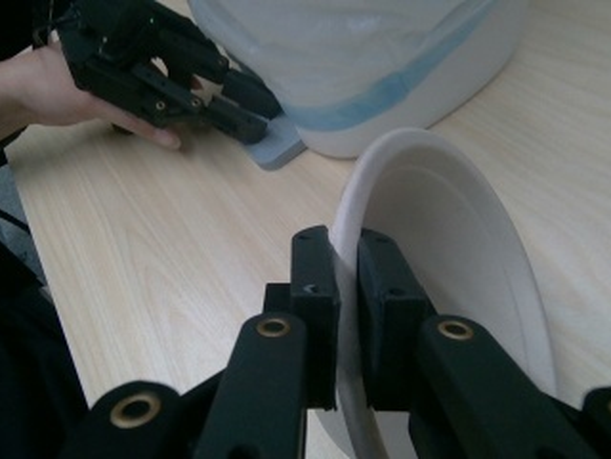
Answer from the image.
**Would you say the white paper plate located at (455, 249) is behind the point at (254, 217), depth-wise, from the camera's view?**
no

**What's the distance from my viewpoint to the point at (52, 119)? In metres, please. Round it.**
0.30 metres

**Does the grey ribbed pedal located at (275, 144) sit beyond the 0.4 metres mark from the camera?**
no

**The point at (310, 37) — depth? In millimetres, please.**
178 millimetres

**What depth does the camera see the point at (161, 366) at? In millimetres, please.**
238 millimetres

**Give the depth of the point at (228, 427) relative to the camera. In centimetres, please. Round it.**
5 centimetres

